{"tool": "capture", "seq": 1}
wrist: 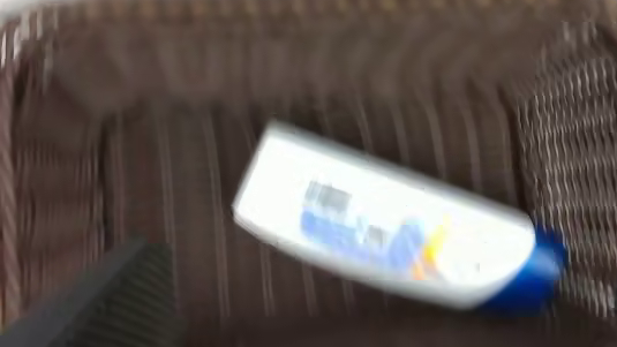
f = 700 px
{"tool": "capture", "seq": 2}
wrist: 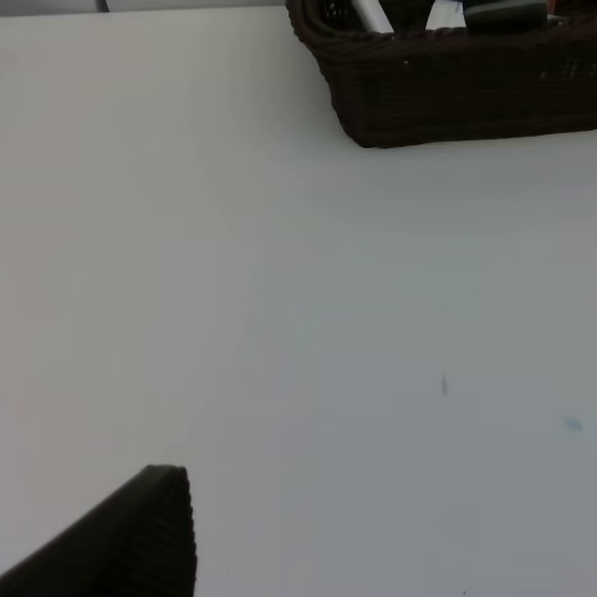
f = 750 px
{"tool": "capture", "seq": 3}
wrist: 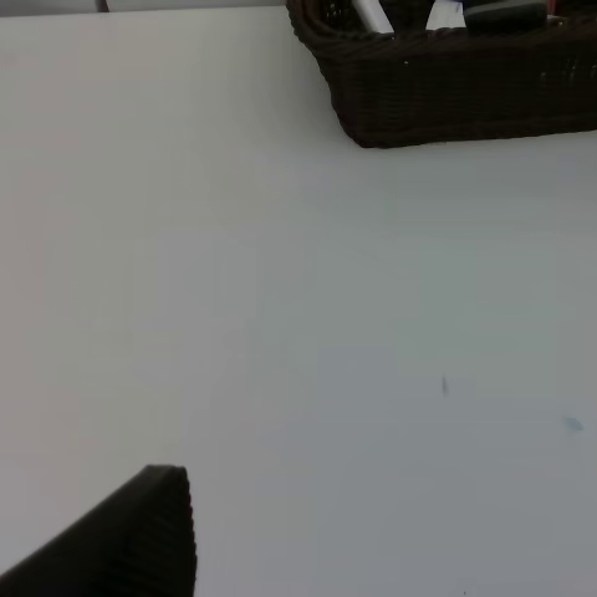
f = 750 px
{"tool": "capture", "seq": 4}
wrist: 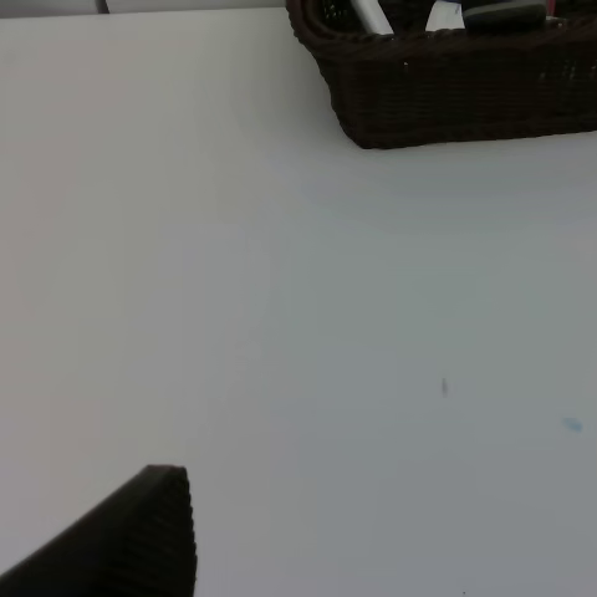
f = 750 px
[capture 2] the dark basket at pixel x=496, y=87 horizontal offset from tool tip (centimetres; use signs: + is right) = 5.0
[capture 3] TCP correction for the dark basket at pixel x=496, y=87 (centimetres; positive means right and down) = 5.0, -2.2
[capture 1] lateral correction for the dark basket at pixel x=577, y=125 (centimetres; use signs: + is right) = 11.4
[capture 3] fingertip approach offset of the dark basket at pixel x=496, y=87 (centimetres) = 32.6
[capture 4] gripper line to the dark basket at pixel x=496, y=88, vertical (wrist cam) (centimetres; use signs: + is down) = -1.5
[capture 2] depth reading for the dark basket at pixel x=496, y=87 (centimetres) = 41.5
